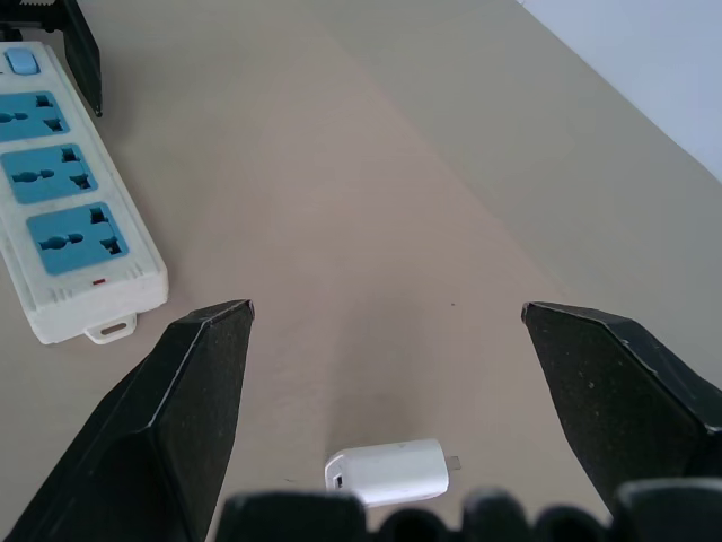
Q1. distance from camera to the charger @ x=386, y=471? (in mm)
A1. Maybe 197 millimetres.

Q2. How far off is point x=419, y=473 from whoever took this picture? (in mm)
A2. Maybe 202 millimetres.

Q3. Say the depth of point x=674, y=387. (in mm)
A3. Looks like 61 millimetres.

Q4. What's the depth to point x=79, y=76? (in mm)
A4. 269 millimetres, roughly.

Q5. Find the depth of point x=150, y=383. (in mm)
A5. I'd estimate 63 millimetres.

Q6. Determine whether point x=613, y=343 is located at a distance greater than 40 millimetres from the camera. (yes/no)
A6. yes

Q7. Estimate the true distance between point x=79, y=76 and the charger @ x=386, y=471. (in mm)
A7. Estimated: 286 millimetres.

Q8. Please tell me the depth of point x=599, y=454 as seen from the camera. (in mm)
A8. Around 76 millimetres.

